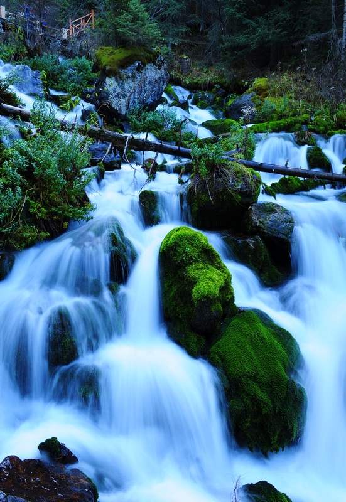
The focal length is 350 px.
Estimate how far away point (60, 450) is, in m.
3.15
